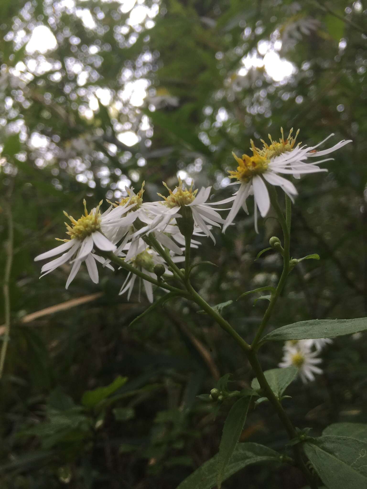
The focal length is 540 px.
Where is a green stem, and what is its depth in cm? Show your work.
Pixel: (284, 260)
Edges: (255, 348), (286, 195)
Size in pixels = sqrt((286 - 255)^2 + (348 - 195)^2) = 156 px
Actual size: about 2.4 cm
Distance from the camera = focal length * actual size / size in pixels = 540 * 2.4 / 156 = 8.3 cm
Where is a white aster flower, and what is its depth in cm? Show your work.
Pixel: (271, 171)
Edges: (223, 226), (332, 134)
Size in pixels = sqrt((332 - 223)^2 + (226 - 134)^2) = 143 px
Actual size: about 2.4 cm
Distance from the camera = focal length * actual size / size in pixels = 540 * 2.4 / 143 = 9.1 cm
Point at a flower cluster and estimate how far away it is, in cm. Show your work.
Pixel: (179, 215)
Edges: (42, 273), (348, 141)
Size in pixels = sqrt((348 - 42)^2 + (273 - 141)^2) = 333 px
Actual size: about 5.8 cm
Distance from the camera = focal length * actual size / size in pixels = 540 * 5.8 / 333 = 9.4 cm
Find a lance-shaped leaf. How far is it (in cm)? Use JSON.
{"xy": [154, 306], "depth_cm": 8.4}
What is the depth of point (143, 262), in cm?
10.3
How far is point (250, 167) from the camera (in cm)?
9.1
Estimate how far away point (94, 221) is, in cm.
9.7
